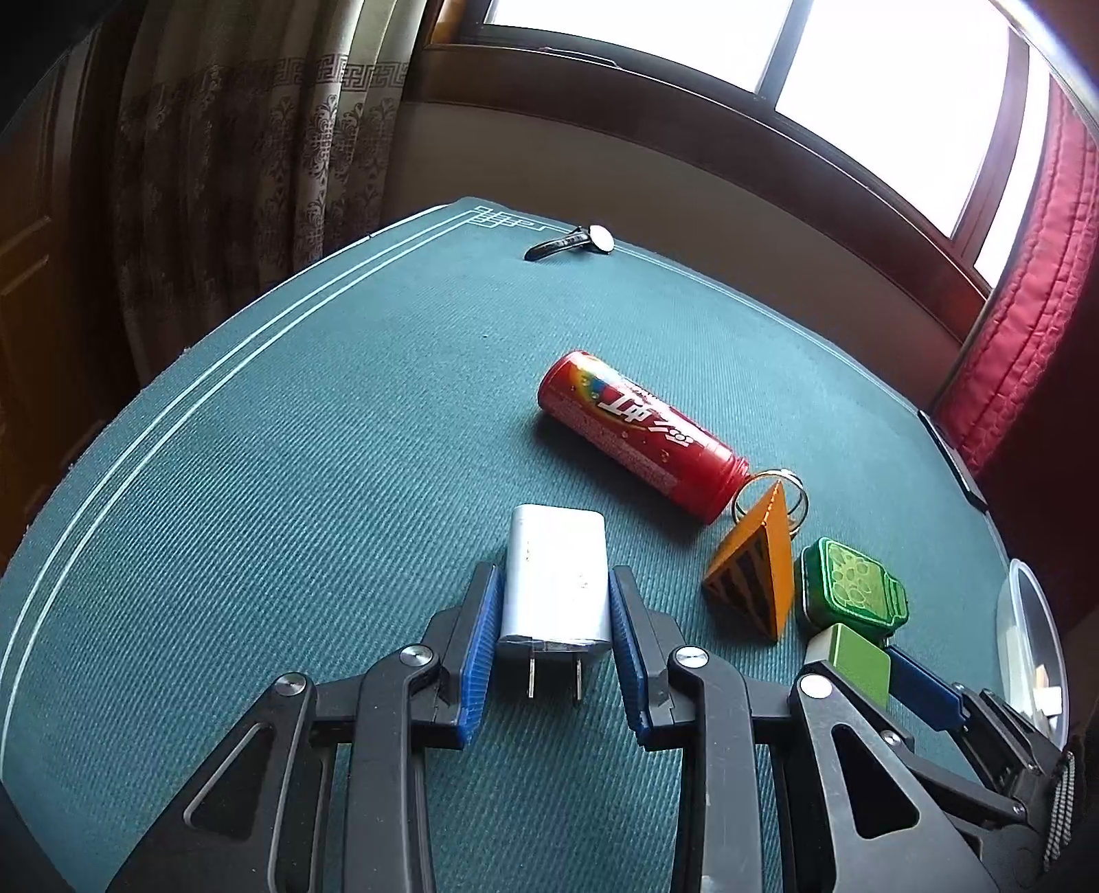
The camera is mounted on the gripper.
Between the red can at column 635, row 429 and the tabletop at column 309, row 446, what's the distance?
Approx. 0.127 metres
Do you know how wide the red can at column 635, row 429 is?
Approx. 0.031 metres
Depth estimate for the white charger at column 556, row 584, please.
Approx. 0.110 metres
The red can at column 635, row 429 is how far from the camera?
Approx. 0.161 metres
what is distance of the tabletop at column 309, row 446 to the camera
Approx. 0.145 metres
